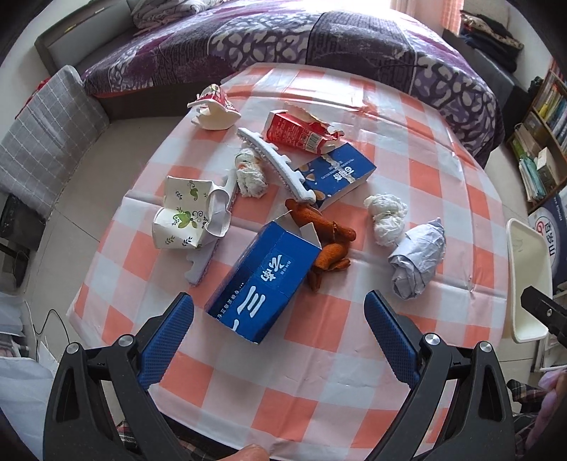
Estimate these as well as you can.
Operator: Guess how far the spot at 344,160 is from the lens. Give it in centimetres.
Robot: It's roughly 25.4 cm from the lens.
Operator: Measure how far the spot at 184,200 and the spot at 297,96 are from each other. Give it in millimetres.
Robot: About 262 mm apart.
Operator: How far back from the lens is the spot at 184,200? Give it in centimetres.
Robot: The depth is 22.5 cm.
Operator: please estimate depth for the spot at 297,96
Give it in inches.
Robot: 12.7 in or so.
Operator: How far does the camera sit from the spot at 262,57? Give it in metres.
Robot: It's about 0.432 m away.
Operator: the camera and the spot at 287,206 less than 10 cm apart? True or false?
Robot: False.
